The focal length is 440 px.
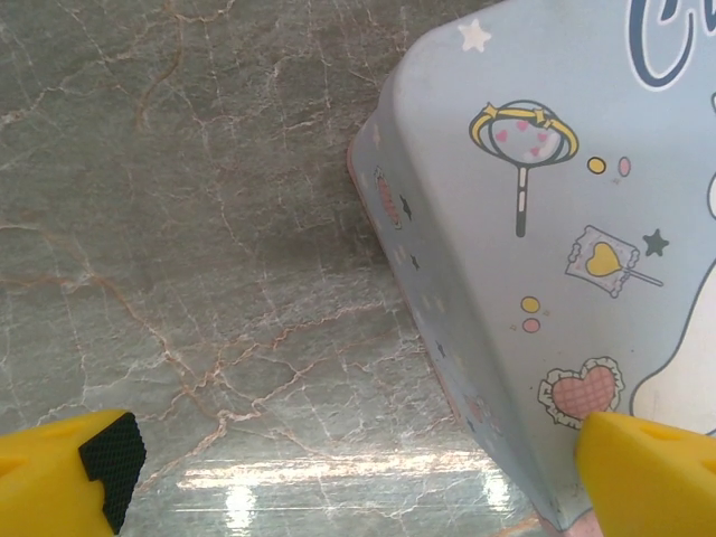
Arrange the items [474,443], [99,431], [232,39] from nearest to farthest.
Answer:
[99,431] < [232,39] < [474,443]

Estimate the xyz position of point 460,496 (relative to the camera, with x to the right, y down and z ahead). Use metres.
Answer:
(0.042, 0.089, 0.172)

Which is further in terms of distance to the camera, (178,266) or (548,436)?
(178,266)

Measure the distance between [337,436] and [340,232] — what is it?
0.246ft

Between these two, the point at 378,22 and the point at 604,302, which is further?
the point at 378,22

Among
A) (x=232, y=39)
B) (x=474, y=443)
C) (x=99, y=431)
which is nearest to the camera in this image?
(x=99, y=431)

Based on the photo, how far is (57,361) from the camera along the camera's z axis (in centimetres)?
14.3

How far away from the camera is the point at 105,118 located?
140 millimetres

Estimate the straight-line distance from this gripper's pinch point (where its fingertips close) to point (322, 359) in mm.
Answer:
65

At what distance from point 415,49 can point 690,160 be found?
62 millimetres

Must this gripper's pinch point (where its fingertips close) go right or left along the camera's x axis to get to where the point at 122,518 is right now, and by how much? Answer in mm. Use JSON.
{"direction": "left", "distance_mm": 48}

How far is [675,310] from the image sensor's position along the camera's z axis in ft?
0.30

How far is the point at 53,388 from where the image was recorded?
14.4cm

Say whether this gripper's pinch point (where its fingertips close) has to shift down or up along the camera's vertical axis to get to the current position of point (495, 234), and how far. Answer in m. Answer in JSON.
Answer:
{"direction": "up", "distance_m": 0.041}

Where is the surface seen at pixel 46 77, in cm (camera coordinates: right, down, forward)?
(-9.5, -6.0, 13.6)

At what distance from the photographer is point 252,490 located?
6.21 inches

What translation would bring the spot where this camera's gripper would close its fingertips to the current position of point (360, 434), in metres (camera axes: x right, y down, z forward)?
(0.002, 0.026, 0.069)

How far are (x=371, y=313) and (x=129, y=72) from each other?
0.11 metres

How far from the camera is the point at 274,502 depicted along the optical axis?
160mm

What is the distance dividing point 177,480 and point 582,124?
0.16 m

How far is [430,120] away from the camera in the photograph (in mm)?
80

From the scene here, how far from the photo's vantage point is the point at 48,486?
0.07m

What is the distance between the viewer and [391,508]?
167mm

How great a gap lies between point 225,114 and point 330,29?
4.6 cm

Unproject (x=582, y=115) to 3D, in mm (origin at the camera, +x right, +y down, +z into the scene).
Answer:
(45, -30, 85)

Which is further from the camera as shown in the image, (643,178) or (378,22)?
(378,22)

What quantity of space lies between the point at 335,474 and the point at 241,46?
15.4cm
